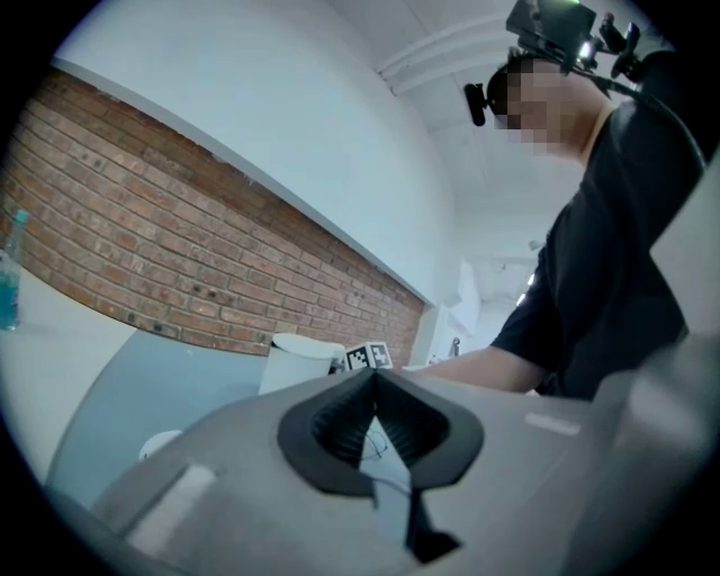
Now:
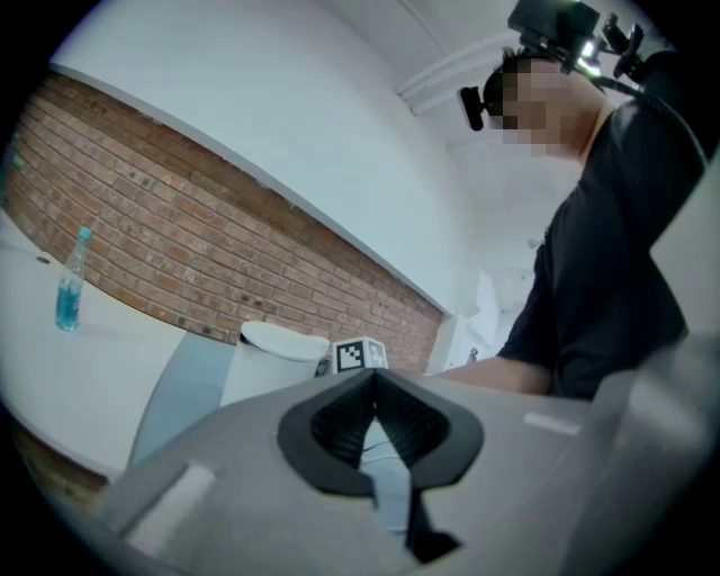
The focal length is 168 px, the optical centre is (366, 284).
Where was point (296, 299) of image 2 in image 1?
[257, 289]
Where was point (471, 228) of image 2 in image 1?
[453, 217]
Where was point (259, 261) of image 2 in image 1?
[212, 245]
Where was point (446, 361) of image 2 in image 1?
[428, 353]
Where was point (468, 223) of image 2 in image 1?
[449, 211]
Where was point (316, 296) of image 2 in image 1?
[280, 285]
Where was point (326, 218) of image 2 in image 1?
[289, 194]
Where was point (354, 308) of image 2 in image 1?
[326, 299]
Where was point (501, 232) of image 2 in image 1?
[482, 220]
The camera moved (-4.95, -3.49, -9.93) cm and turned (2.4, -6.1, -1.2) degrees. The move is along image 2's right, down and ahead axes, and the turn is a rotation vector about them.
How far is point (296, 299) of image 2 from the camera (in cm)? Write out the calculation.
Match in image 1: (257, 289)
Lens distortion: too large to triangulate
Depth ≈ 77.2 cm
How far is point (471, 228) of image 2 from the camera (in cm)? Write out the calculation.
Match in image 1: (453, 217)
Lens distortion: too large to triangulate
Depth ≈ 202.1 cm
